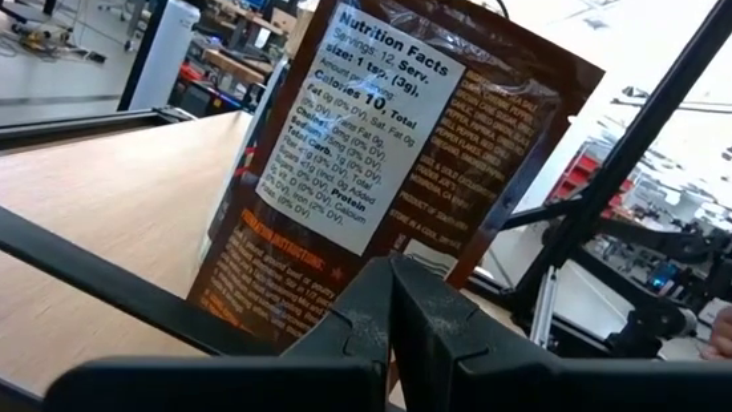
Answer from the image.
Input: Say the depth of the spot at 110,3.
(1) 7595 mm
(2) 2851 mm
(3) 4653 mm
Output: (3)
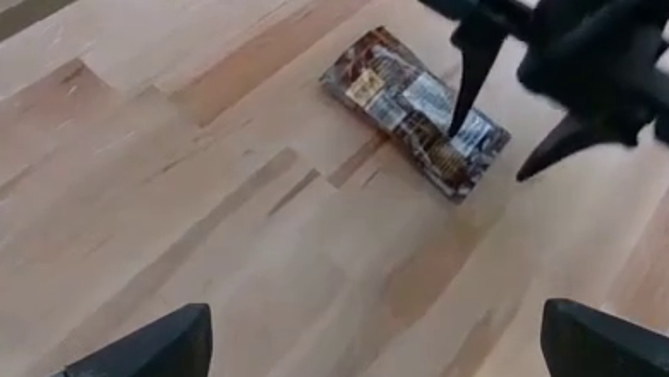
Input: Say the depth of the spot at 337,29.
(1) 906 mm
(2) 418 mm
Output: (2)
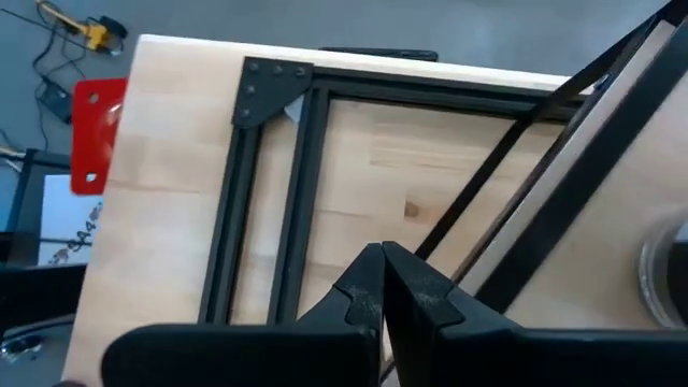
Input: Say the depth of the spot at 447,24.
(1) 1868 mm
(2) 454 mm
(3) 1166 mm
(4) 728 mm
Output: (3)
